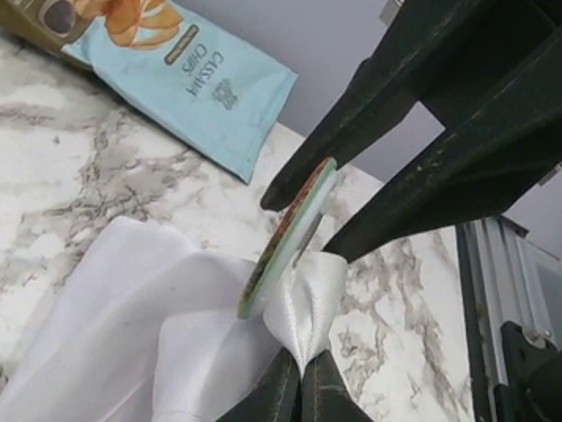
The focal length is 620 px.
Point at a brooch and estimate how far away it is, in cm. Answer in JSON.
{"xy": [288, 238], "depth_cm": 14.6}
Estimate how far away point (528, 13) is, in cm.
16.6
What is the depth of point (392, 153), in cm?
73.1
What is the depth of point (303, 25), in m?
0.666
